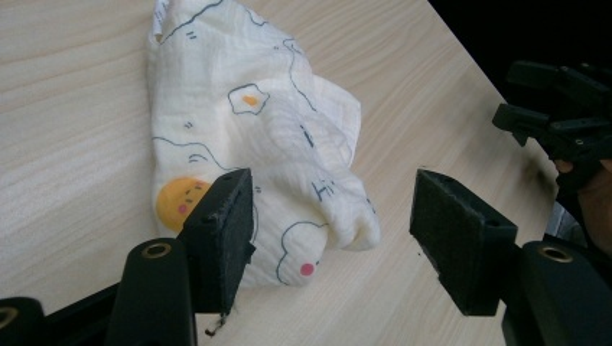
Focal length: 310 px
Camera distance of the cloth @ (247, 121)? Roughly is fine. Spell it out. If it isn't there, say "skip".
nineteen centimetres
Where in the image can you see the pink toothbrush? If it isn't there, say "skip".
skip
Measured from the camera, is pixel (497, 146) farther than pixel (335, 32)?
yes
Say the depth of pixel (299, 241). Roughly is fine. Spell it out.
sixteen centimetres
